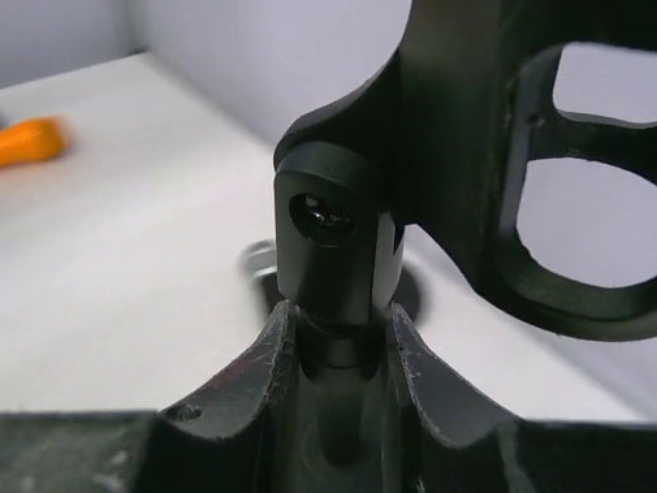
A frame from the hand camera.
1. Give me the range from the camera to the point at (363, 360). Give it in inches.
About 4.7 in.
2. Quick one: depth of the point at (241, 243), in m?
Maybe 0.555 m.
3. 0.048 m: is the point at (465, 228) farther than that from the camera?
yes
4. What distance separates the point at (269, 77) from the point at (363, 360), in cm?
~63.6 cm
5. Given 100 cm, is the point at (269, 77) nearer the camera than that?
yes
